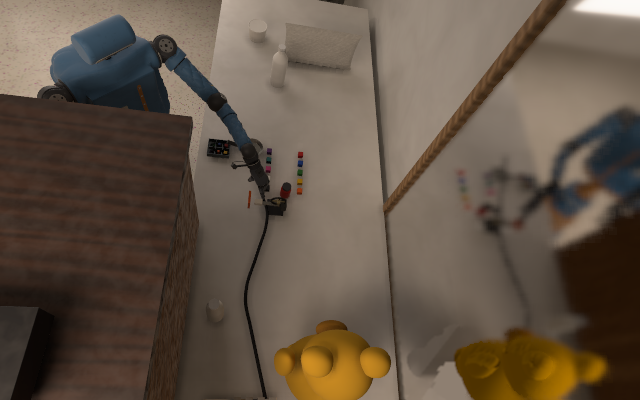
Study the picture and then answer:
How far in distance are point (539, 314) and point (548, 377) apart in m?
0.15

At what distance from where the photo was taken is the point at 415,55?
2.20 m

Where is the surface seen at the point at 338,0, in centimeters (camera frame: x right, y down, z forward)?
(19.8, -213.3, 437.2)

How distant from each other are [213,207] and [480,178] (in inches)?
52.34

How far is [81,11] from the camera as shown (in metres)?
3.65

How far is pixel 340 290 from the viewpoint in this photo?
207.6 cm

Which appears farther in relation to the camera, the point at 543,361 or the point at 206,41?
the point at 206,41

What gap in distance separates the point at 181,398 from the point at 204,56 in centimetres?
294.2

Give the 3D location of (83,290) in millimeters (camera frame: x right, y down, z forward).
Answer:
(-622, 238, 1074)

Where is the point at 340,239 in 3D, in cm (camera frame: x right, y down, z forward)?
(11.0, 21.3, 220.2)

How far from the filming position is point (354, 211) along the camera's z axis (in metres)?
2.29

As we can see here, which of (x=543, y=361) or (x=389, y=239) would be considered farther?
(x=389, y=239)

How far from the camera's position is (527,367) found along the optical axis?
3.668 feet

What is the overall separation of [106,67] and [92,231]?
0.82 m

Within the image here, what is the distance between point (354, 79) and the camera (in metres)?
2.75

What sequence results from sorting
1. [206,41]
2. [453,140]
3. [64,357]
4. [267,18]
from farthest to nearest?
[206,41] → [267,18] → [453,140] → [64,357]

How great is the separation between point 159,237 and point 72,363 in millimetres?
370

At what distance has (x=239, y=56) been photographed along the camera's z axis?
263.3 centimetres

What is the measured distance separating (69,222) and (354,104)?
1.89m

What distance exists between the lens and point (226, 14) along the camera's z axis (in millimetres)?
2776

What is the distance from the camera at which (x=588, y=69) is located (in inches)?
39.45

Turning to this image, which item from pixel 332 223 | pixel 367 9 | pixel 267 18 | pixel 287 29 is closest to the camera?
pixel 332 223

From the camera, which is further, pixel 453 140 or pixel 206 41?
pixel 206 41
